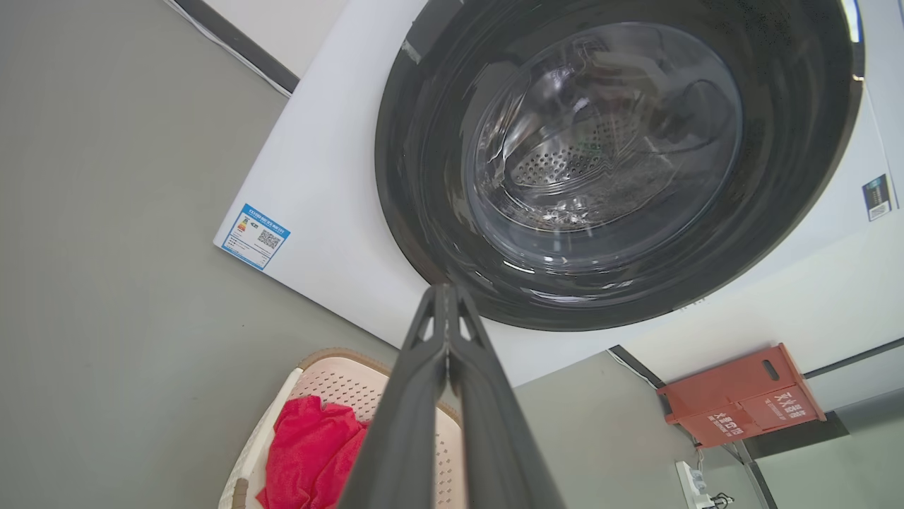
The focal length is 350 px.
Which way the red box near <745, 398> moves to reach the laundry basket near <337, 375>, left or right in the image: left.
the depth move for the cloth near <318, 439> to reach the red box near <745, 398>, relative to the camera, is farther
compared to the cloth near <318, 439>, the red box near <745, 398> is more to the right in this shot.
toward the laundry basket near <337, 375>, the camera-relative depth direction for the red box near <745, 398>: closer
